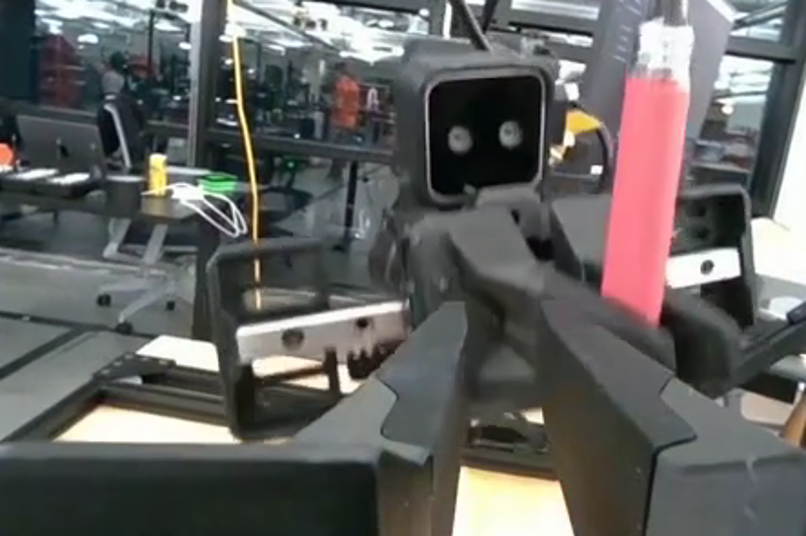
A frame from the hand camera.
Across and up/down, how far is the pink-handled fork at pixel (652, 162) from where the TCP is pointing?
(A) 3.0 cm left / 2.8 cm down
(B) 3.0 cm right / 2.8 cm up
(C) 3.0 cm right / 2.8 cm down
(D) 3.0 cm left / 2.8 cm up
(B) 3.0 cm right / 2.8 cm up
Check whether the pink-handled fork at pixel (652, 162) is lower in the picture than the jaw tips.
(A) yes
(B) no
(B) no
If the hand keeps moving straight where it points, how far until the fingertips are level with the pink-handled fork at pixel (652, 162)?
1.3 cm.
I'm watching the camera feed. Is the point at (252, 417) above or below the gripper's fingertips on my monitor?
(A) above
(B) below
(B) below
